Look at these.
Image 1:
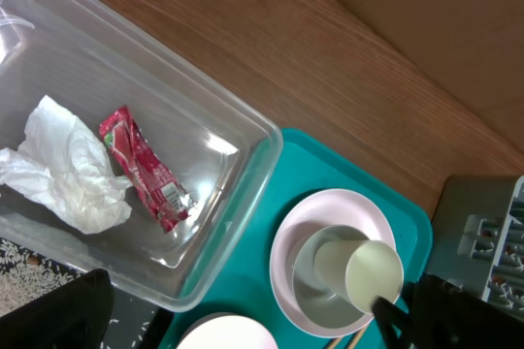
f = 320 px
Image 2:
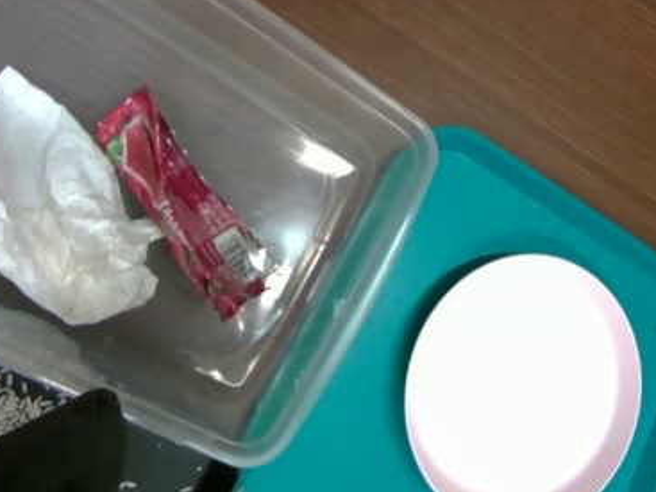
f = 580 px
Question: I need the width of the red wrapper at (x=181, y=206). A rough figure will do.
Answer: 0.03 metres

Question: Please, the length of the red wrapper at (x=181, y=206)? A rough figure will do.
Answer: My estimate is 0.13 metres.

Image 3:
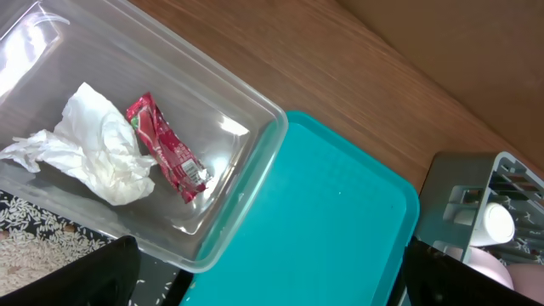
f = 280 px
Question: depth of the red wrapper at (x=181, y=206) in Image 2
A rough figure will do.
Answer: 0.32 metres or so.

